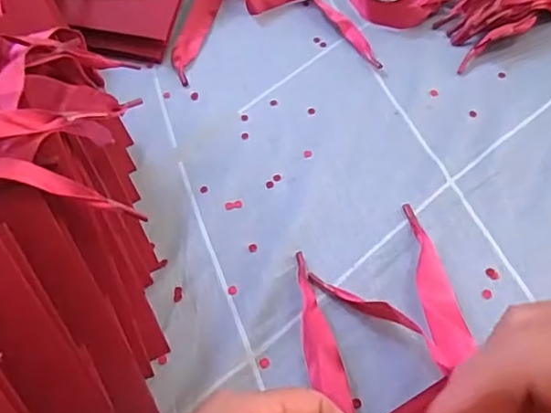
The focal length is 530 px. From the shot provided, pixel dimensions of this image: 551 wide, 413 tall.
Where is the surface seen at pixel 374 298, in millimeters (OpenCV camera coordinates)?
(56, 52, 298)

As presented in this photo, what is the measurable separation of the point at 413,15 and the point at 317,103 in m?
0.114

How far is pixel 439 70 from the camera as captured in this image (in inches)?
15.50

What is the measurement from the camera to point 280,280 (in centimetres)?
31.2

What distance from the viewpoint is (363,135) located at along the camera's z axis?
368 millimetres

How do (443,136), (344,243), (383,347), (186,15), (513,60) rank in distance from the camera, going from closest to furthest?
1. (383,347)
2. (344,243)
3. (443,136)
4. (513,60)
5. (186,15)

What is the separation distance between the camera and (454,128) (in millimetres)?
361

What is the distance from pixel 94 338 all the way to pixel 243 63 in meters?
0.245

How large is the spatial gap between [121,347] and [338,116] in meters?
0.214

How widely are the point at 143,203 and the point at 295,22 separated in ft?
0.656

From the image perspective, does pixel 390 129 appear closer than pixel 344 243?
No

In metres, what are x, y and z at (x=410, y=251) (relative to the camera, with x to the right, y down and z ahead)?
(0.081, 0.027, 0.313)

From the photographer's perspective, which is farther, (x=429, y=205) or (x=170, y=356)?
(x=429, y=205)

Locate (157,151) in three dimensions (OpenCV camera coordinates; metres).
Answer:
(-0.082, -0.039, 0.377)

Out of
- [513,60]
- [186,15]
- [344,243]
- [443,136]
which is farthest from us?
[186,15]

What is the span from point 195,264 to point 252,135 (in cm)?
10.5

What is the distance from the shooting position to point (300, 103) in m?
0.389

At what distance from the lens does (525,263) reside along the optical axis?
0.306 metres

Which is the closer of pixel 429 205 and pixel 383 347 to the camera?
pixel 383 347

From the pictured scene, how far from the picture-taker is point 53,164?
242 mm

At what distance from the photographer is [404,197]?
1.099 ft

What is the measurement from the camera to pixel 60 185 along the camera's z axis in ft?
0.761

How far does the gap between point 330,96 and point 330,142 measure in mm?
44
